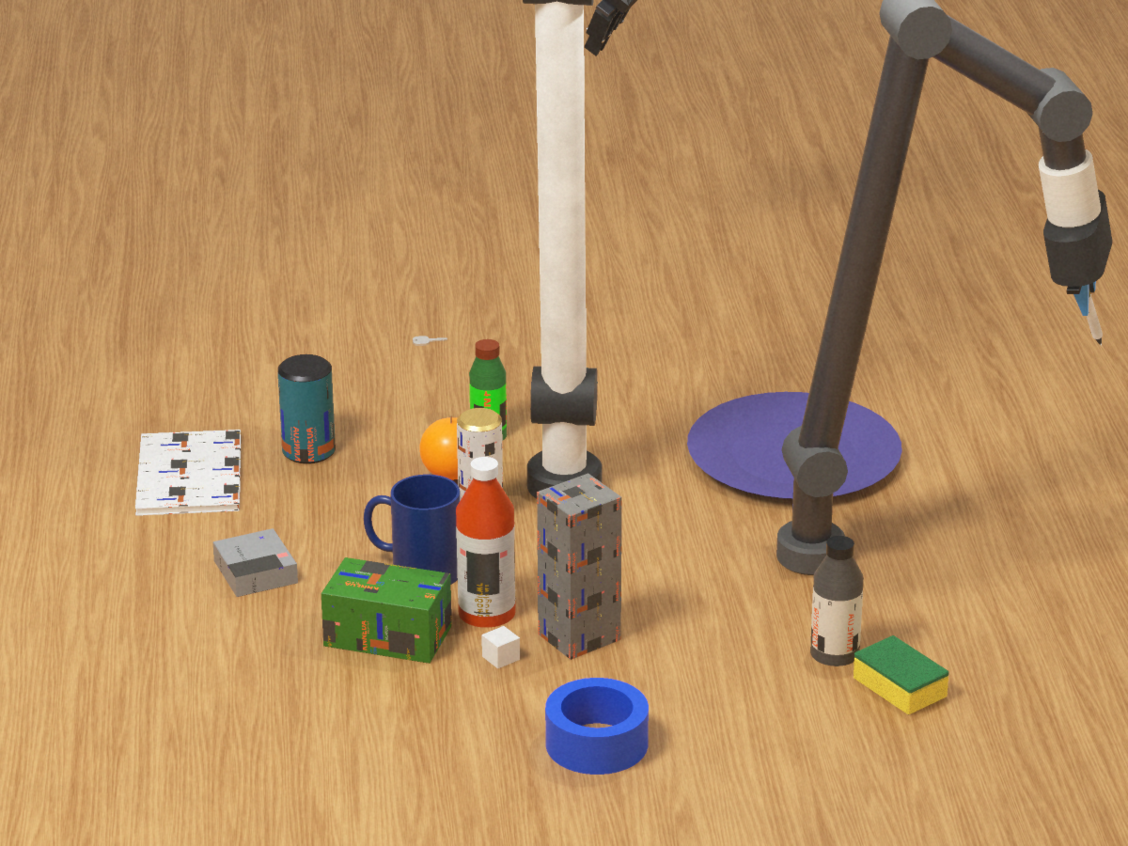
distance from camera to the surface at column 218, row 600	3.44 m
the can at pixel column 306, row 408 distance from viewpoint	3.67 m
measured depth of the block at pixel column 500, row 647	3.31 m
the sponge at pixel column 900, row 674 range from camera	3.25 m
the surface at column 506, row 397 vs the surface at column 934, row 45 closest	The surface at column 934, row 45
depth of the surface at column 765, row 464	3.70 m
